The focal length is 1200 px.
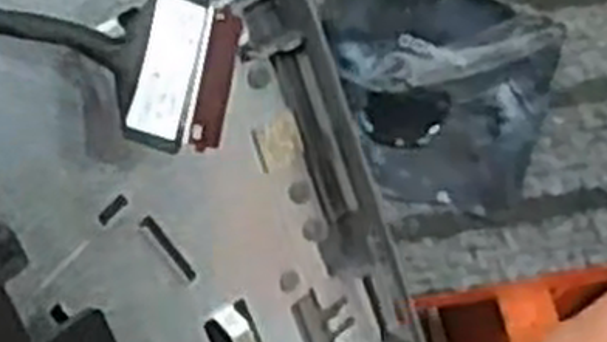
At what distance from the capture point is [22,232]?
0.136m

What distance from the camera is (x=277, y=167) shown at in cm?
15.6

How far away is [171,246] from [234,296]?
0.013 metres

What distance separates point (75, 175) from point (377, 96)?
0.845ft

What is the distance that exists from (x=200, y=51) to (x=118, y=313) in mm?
35

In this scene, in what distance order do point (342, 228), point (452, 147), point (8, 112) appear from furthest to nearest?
point (452, 147) → point (342, 228) → point (8, 112)

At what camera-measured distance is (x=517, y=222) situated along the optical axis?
1.242 ft

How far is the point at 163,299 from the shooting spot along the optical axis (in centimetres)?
15.0

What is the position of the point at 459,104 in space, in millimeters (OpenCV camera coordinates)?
(50, -21, 393)

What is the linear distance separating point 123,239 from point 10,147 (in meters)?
0.020

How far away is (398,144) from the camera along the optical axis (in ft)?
1.266

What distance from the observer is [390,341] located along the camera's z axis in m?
0.174

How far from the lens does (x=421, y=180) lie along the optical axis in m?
0.382

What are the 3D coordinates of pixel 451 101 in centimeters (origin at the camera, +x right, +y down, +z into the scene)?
(4.7, -2.3, 39.3)

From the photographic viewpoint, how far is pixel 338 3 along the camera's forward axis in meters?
0.407

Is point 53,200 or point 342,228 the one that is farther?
point 342,228

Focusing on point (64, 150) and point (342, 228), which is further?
point (342, 228)

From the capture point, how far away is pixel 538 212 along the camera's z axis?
1.250 feet

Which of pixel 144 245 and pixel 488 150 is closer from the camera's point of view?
pixel 144 245

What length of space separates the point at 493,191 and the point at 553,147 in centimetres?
2.5

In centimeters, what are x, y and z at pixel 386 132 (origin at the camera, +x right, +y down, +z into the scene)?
(2.6, -1.2, 38.7)

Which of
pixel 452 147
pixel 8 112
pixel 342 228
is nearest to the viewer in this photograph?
pixel 8 112

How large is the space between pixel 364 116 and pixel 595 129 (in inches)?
2.88
